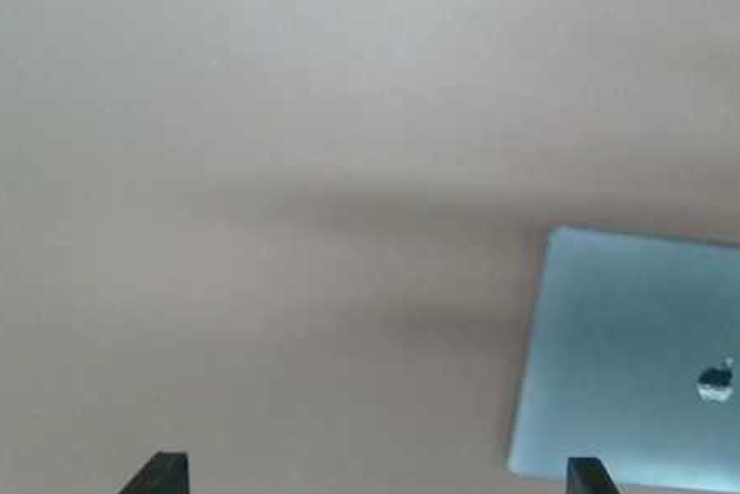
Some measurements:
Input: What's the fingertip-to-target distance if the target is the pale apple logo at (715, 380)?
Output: 0.424 m.
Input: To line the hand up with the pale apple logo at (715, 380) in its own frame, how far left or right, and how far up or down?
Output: 0.244 m to the right; 0.090 m down.
